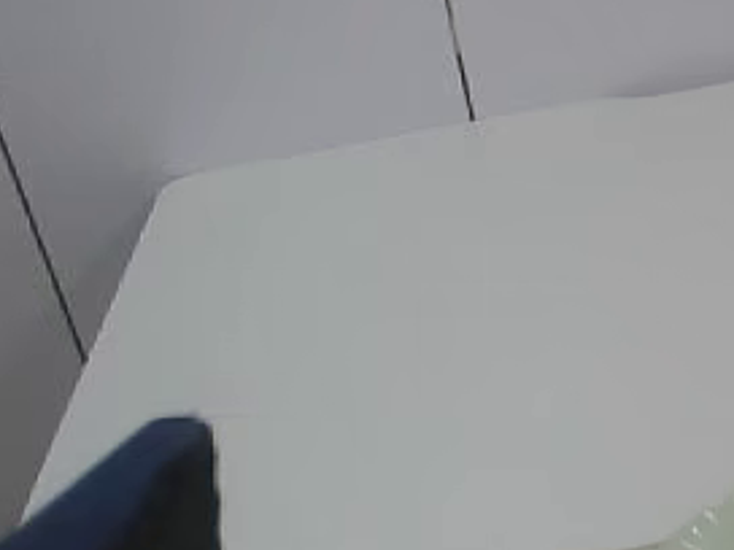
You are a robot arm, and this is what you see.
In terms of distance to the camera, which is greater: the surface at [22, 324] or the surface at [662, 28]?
The surface at [22, 324].
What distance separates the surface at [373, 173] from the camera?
1140 mm.
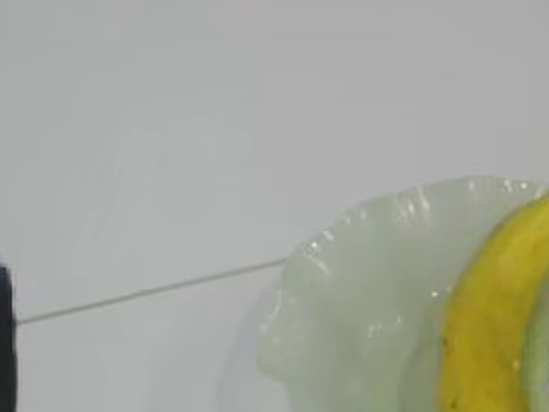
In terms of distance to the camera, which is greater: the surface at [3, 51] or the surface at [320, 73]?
The surface at [3, 51].
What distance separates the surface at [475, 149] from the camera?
675 mm.
